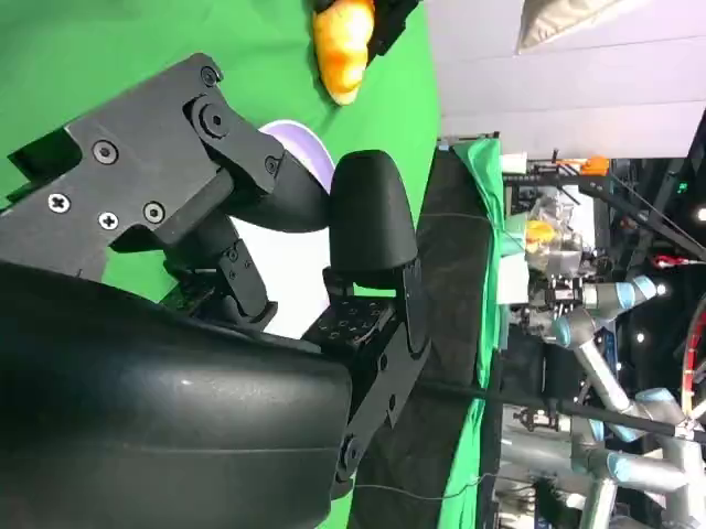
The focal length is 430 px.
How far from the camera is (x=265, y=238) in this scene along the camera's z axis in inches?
14.37

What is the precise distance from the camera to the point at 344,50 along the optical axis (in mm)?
412

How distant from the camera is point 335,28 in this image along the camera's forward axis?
0.403m

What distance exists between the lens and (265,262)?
0.365m

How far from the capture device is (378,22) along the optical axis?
1.396 feet
